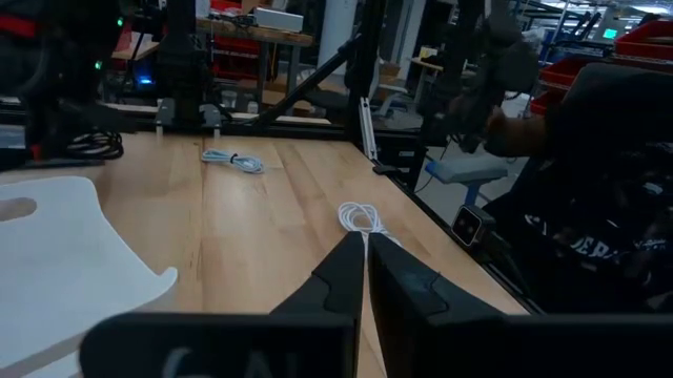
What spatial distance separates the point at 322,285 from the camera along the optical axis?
7.0cm

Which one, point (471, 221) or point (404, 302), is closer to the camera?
point (404, 302)

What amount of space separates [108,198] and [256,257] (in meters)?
0.22

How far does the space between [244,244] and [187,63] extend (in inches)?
15.94

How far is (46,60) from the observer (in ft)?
1.21

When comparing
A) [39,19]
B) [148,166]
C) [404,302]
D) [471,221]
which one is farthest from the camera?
[148,166]

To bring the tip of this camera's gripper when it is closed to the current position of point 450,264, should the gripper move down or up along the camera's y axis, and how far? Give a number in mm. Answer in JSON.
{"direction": "down", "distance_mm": 76}

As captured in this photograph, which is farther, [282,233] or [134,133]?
[134,133]

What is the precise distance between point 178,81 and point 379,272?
2.272 feet

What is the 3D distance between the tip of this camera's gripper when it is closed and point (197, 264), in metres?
0.31

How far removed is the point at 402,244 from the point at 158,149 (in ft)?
1.52

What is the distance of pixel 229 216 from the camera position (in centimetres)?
45.8

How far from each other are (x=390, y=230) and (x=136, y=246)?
32.4cm

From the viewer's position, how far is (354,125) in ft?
2.70

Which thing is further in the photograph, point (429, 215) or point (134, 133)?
point (134, 133)

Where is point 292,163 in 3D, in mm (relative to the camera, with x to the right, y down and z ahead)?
(-90, -57, 662)

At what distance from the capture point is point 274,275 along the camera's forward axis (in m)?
0.37

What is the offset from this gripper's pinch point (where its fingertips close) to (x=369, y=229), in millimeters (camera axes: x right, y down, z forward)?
(34, 34, 380)

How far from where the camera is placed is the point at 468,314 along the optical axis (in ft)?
0.19

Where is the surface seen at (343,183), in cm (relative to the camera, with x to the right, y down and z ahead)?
(0.8, -1.7, 62.0)

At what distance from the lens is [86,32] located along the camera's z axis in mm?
394

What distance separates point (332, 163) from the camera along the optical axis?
2.287 feet

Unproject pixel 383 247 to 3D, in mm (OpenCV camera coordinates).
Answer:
(12, 15, 92)

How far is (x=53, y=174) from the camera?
1.554ft

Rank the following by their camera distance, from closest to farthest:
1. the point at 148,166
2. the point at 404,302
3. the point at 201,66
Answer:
the point at 404,302 → the point at 148,166 → the point at 201,66

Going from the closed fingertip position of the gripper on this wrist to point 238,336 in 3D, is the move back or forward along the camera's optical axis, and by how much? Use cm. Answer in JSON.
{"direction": "back", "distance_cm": 7.4}

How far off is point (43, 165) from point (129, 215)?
20.0cm
